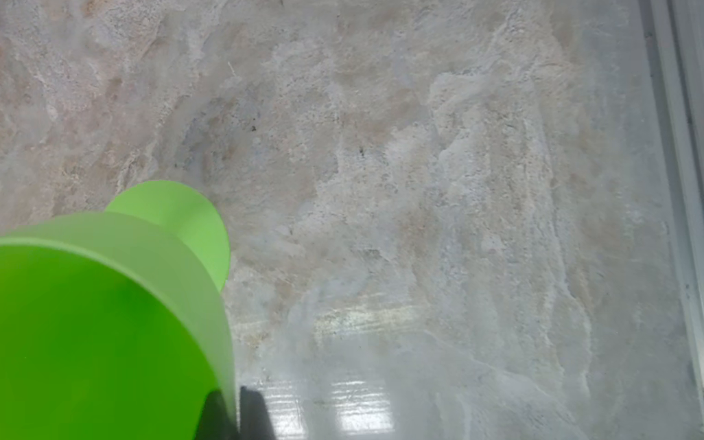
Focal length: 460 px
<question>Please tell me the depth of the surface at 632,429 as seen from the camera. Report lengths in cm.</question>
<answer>About 37.9 centimeters.</answer>
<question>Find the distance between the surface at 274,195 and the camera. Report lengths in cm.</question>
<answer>About 33.0 centimeters.</answer>
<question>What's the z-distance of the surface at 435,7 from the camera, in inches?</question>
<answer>About 13.3 inches.</answer>
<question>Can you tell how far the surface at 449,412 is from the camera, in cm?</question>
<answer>About 36.0 centimeters.</answer>
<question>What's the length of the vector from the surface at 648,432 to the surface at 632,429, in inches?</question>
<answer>About 0.4 inches.</answer>
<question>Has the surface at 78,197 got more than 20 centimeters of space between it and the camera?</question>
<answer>Yes.</answer>
